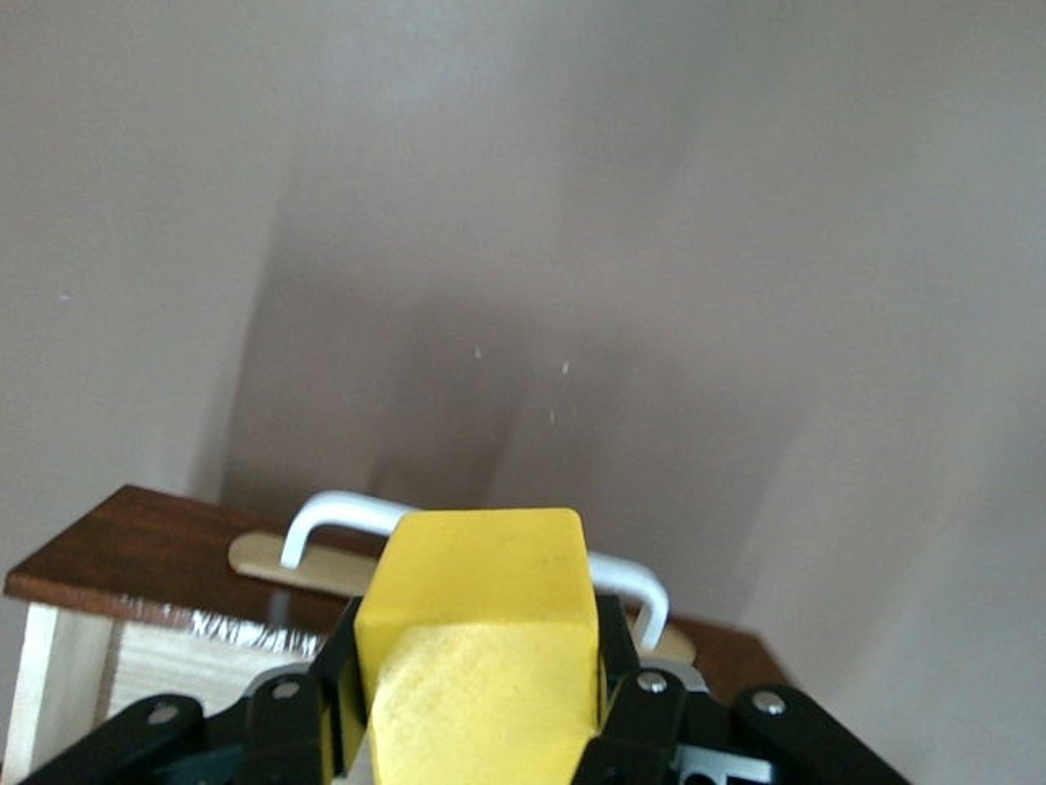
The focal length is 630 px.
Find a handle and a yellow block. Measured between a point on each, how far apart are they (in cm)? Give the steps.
Handle: pixel (332, 507), depth ≈ 25.0 cm
Yellow block: pixel (478, 625), depth ≈ 12.8 cm
Offset across the image ≈ 6.7 cm
Depth offset = 25.0 - 12.8 = 12.2 cm
Straight-line distance = sqrt(offset across the image^2 + depth offset^2) = sqrt(6.7^2 + 12.2^2) = 13.9 cm
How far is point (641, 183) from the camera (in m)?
0.36
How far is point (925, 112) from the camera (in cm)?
36.5
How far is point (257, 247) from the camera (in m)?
0.36
